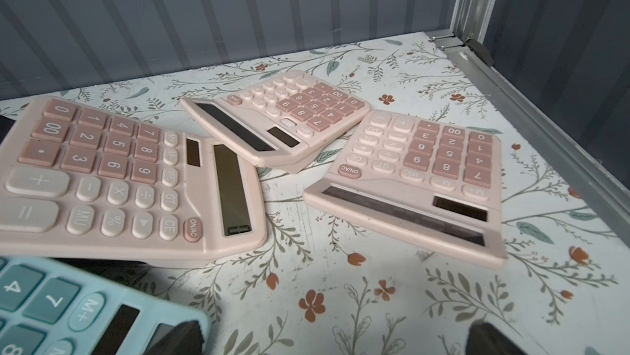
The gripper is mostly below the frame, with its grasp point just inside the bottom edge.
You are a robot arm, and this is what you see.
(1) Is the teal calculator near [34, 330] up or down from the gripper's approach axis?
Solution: Down
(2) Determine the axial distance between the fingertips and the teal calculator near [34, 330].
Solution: 26 mm
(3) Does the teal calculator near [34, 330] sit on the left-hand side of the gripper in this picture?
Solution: Yes
